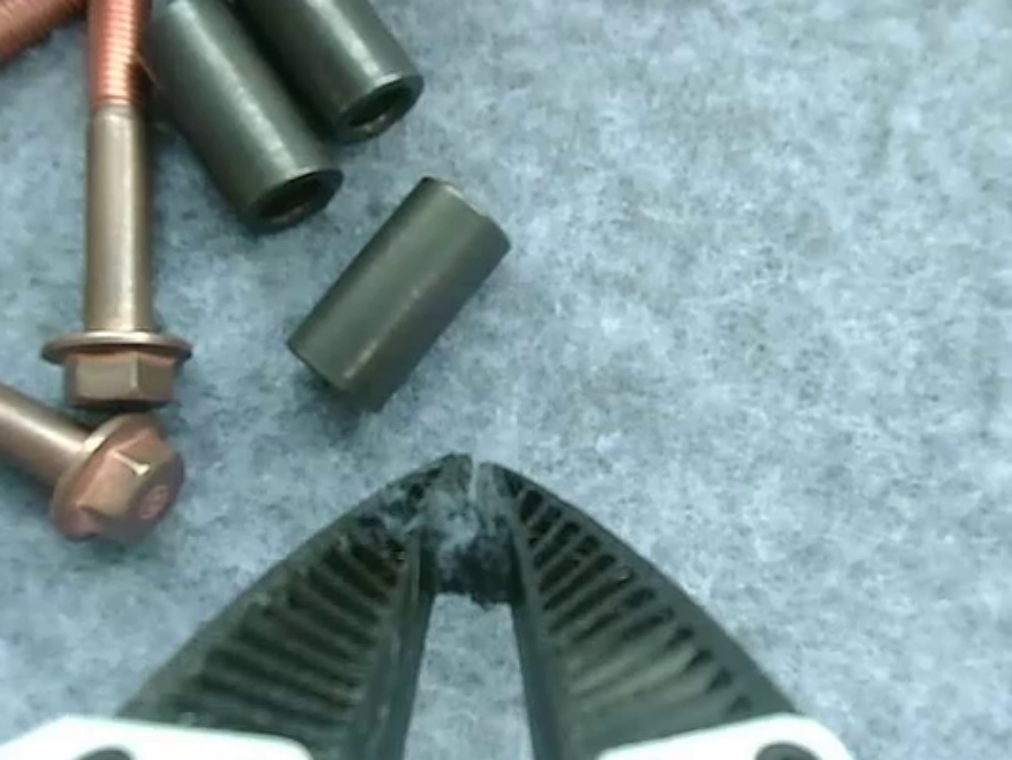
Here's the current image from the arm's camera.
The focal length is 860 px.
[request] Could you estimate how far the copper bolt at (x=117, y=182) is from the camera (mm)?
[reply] 134 millimeters
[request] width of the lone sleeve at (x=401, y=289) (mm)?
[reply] 17 millimeters
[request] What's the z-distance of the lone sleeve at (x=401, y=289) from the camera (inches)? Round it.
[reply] 5 inches
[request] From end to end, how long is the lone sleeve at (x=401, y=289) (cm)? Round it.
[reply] 3 centimeters
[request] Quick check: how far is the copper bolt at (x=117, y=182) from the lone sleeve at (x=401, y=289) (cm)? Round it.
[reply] 5 centimeters
